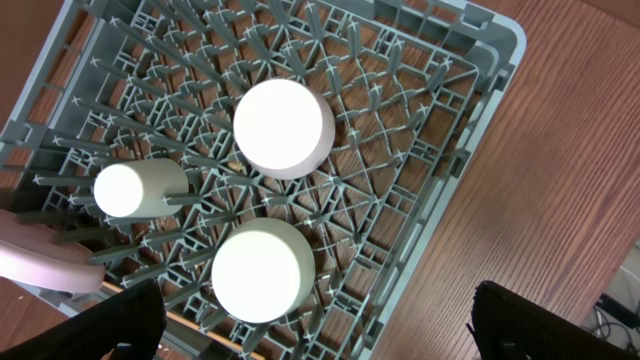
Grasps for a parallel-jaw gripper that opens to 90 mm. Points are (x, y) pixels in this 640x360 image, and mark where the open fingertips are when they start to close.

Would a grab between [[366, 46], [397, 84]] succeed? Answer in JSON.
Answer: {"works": false, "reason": "slips"}

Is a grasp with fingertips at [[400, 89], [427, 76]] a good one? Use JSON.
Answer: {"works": false, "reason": "misses"}

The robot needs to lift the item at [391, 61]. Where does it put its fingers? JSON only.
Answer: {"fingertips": [[380, 52], [402, 69]]}

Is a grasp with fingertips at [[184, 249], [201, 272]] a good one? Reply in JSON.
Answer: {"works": true}

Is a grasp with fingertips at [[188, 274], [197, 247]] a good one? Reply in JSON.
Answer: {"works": false, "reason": "blocked"}

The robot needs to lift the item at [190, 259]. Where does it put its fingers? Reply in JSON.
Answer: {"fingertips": [[186, 249], [205, 269]]}

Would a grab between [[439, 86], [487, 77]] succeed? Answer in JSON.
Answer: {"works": false, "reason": "slips"}

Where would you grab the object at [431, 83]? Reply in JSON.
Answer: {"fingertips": [[429, 53], [442, 97]]}

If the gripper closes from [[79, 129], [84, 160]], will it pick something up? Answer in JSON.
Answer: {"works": true}

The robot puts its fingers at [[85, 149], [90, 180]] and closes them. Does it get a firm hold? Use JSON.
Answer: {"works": false, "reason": "finger_hits_object"}

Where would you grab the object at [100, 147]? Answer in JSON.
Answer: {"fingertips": [[82, 133], [86, 155]]}

